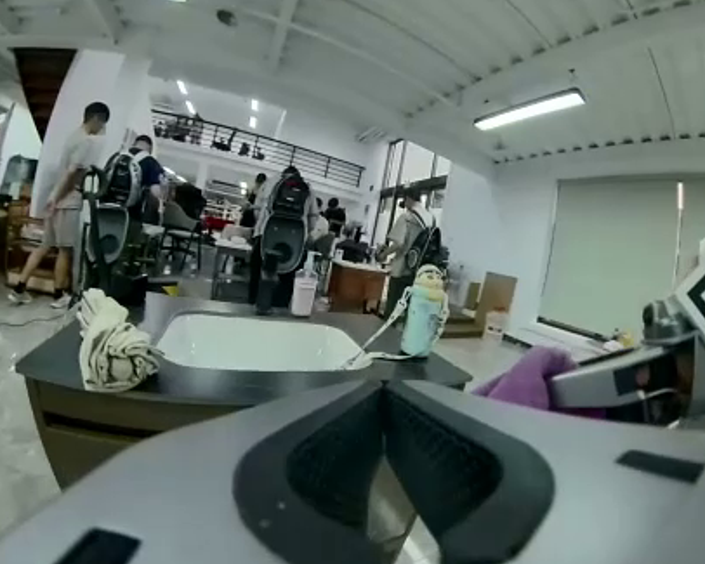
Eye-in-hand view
The direct distance between the surface at 523,332 and the surface at 443,18 works out to 3.91 m.
The actual distance between the surface at 518,320 and the surface at 424,297 is close to 3.75 m.
The distance from the camera to the surface at 481,134 is 3.03 m.
The camera is separated from the surface at 523,332 by 3.38 m.
The distance between the camera and the surface at 518,320 comes out to 3.50 m.
From the viewpoint of this photo, the surface at 353,131 is 4.85 m away.
The depth gap between the surface at 424,297 and the farther surface at 443,18 is 0.77 m.
Seen from the camera, the surface at 384,363 lies at a depth of 0.56 m.
